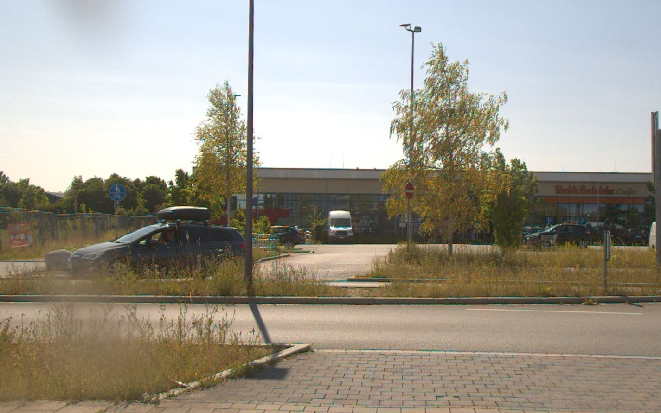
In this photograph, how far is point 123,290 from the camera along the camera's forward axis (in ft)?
47.8

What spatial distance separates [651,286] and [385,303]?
5802mm

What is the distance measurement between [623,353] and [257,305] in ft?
21.8

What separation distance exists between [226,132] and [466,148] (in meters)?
9.55

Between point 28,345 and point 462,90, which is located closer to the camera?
point 28,345

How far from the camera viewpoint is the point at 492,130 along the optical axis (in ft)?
93.3

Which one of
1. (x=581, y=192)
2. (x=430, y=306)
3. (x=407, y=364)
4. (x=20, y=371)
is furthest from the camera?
(x=581, y=192)

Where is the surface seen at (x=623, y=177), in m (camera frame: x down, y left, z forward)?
(-2.64, -27.58, 69.55)

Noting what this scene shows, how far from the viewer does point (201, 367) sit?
751 centimetres

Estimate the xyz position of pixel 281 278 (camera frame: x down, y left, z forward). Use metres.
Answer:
(1.35, 0.95, 14.75)

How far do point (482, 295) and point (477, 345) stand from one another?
455 centimetres

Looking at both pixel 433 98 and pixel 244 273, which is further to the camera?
pixel 433 98

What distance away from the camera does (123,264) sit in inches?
699

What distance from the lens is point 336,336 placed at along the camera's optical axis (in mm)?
10258

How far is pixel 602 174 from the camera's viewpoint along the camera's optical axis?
2737 inches

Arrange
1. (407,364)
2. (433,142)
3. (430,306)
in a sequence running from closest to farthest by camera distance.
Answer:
(407,364) → (430,306) → (433,142)

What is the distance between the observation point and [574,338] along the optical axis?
33.8 feet

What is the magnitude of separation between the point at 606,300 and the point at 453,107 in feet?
48.3

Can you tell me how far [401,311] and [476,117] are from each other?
56.3ft

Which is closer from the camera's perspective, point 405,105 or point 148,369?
point 148,369

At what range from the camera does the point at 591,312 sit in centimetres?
1265

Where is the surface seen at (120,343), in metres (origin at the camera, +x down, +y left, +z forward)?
(1.36, 2.19, 7.95)

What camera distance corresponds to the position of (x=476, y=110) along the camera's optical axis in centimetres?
2878
